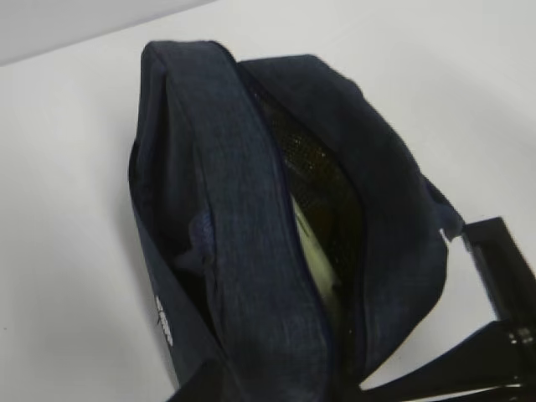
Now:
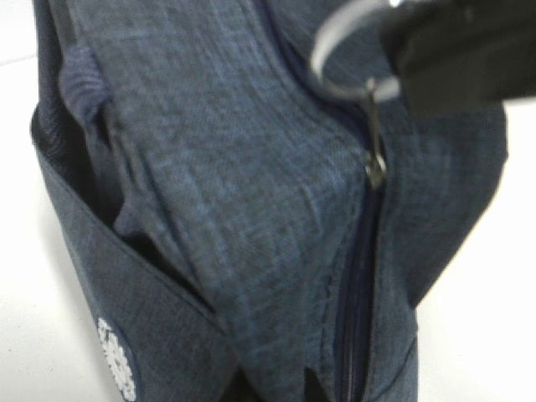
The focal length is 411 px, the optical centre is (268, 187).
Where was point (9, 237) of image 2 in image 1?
[97, 178]
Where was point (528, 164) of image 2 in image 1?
[500, 152]
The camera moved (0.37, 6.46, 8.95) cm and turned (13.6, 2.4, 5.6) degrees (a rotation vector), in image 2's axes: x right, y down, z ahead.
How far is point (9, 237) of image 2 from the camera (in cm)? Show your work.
Match in image 1: (97, 178)
Lens distortion: small
Without the rotation = (97, 178) rotated by (-13.6, -2.4, -5.6) degrees = (76, 296)
Parallax in x = 76 - 9 = 67 px
Pixels from centre = 76 - 268 = -192 px
Depth = (focal length × move right - pixels from centre × move ahead) / parallax = (411 × 0.37 - (-192) × 8.95) / 67 = (152.07 - (-1718.4)) / 67 = 1870.47 / 67 = 27.9 cm
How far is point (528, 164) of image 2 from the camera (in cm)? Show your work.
Match in image 1: (500, 152)
Lens distortion: small
Without the rotation = (500, 152) rotated by (-13.6, -2.4, -5.6) degrees = (478, 228)
Parallax in y = 228 - 164 = 64 px
Pixels from centre = 228 - 187 = 41 px
Depth = (focal length × move down - pixels from centre × move ahead) / parallax = (411 × 6.46 - 41 × 8.95) / 64 = (2655.06 - 366.95) / 64 = 2288.11 / 64 = 35.8 cm
